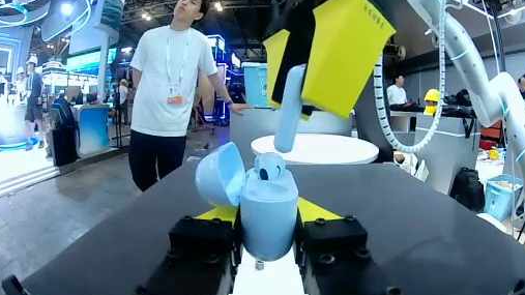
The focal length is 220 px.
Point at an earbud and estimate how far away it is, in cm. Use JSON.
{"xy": [288, 116], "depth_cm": 7.5}
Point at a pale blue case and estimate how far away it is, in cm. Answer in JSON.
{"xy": [271, 227], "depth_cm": 8.3}
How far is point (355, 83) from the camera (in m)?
0.068
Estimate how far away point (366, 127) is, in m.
1.208
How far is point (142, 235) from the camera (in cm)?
24.1
